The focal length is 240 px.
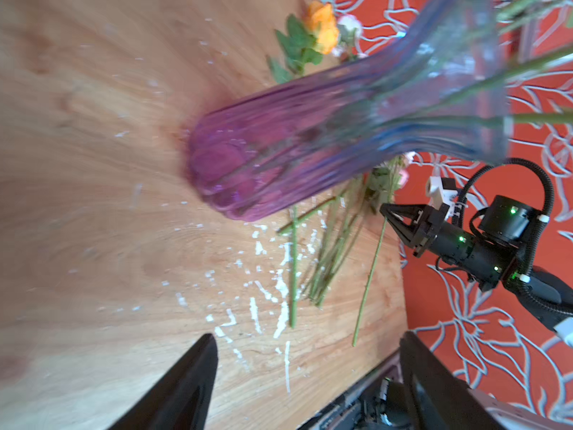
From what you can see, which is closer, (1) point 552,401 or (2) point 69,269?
(2) point 69,269

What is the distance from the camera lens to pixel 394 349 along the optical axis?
22.39 inches

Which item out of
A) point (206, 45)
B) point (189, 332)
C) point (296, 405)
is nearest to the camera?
point (189, 332)

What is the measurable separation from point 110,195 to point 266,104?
12.4 centimetres

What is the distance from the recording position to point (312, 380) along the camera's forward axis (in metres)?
0.319

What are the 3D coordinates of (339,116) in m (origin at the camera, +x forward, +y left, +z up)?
(0.146, -0.034, 0.057)

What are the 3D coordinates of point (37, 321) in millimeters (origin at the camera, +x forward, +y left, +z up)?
(146, 135, -54)

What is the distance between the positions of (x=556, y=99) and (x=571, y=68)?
86mm

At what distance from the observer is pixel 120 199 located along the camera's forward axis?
0.182m

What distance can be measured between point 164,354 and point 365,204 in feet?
1.518

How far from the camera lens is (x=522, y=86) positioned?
64.5cm

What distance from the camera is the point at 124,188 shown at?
185 millimetres

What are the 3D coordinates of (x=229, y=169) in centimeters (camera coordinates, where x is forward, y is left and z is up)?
(19.9, 4.5, 3.5)

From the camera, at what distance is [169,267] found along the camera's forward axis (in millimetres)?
202

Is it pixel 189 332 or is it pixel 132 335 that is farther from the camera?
pixel 189 332

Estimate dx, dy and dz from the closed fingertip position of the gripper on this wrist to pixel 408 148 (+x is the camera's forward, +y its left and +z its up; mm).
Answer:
(46, -68, 86)

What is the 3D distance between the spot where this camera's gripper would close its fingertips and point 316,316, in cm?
26.6

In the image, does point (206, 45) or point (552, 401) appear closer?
point (206, 45)

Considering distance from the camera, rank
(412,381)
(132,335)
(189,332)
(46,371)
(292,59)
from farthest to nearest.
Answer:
(292,59) → (189,332) → (132,335) → (46,371) → (412,381)

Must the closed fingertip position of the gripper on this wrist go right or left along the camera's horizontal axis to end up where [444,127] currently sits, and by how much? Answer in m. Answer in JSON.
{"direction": "right", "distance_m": 0.073}

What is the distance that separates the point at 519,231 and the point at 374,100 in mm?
359

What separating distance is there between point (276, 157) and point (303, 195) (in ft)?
0.119

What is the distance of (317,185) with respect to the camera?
184 millimetres

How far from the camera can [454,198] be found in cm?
42.0

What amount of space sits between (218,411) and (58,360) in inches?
4.97

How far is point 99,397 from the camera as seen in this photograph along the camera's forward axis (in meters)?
0.162

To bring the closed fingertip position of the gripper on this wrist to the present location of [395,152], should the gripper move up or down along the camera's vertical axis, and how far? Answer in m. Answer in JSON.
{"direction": "up", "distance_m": 0.085}
